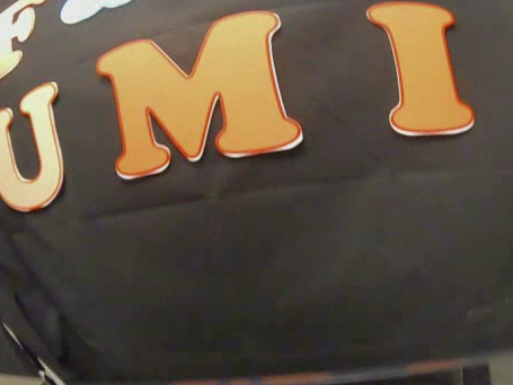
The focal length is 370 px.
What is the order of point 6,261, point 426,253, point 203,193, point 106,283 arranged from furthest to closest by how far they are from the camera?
point 6,261 → point 106,283 → point 203,193 → point 426,253

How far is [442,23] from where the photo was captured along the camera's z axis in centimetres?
57.5

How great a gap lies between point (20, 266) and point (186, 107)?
27.49 inches

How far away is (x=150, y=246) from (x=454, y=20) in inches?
31.85

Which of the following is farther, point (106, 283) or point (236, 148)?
point (106, 283)

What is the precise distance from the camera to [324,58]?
629mm

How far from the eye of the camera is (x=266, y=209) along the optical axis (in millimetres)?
678

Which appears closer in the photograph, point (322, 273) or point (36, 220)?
point (322, 273)

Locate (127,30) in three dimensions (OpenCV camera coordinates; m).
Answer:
(-0.282, -0.423, 0.708)

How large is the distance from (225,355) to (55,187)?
60.1 cm

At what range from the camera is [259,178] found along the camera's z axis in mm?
673

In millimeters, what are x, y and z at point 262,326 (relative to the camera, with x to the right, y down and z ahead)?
(12, 315, 714)

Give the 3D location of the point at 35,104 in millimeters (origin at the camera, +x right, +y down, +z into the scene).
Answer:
(-536, -281, 774)

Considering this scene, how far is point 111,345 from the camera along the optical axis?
0.848 metres

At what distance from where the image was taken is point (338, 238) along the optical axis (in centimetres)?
65.5

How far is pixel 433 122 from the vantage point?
0.598 m

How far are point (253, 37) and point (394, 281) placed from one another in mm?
593

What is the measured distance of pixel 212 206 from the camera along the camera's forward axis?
27.56 inches

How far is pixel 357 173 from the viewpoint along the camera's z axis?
636mm

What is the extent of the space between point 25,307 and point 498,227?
1261mm

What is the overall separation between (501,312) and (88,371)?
115.2cm

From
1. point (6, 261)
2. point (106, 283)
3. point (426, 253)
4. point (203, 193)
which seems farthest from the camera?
point (6, 261)

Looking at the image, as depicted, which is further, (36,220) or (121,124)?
(36,220)
